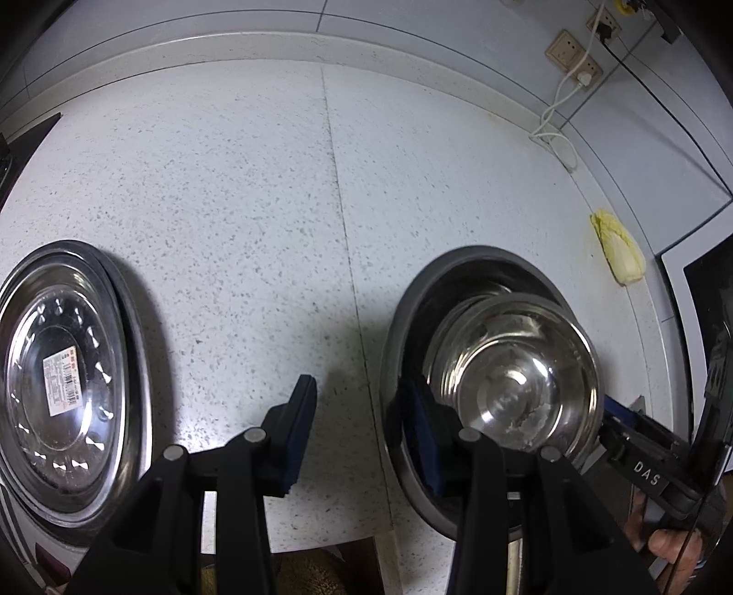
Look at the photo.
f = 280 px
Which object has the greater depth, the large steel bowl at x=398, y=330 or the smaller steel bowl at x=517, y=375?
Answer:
smaller steel bowl
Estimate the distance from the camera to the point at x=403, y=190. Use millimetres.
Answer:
234
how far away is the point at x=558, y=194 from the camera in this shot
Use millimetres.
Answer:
373
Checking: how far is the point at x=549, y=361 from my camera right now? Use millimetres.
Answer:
153
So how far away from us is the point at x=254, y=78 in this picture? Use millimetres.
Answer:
254
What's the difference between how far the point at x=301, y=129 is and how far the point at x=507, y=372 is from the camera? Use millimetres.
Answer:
70
